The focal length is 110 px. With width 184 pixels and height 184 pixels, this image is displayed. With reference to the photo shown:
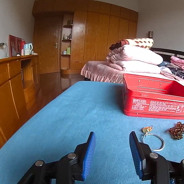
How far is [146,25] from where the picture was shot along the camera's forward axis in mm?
3045

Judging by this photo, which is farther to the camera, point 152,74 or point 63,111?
point 152,74

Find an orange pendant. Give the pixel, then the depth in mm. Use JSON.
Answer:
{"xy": [182, 130], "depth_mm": 176}

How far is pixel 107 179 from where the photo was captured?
0.114 metres

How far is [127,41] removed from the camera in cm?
115.8

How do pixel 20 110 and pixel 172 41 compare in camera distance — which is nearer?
pixel 20 110

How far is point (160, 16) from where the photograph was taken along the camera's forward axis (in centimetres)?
241.3

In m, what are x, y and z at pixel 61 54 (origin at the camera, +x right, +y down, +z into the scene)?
(-1.032, -1.220, 3.431)

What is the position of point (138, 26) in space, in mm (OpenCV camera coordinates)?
(1588, -2529, 3398)

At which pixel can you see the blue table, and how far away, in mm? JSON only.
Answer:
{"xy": [79, 120], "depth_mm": 254}

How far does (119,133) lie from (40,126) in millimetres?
171

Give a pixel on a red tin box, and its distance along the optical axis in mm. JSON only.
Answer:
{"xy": [161, 98], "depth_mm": 231}

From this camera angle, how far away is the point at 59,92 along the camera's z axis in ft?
6.604

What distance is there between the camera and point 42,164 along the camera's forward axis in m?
0.063

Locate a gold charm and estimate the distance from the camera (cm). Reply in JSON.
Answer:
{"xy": [147, 129], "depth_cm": 19.8}

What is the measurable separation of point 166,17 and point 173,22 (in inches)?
11.42

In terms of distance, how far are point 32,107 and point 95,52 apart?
8.782 ft

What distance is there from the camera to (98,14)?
3022 mm

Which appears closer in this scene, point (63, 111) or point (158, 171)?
point (158, 171)

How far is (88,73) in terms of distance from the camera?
2.125 meters

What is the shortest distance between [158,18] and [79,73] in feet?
10.111
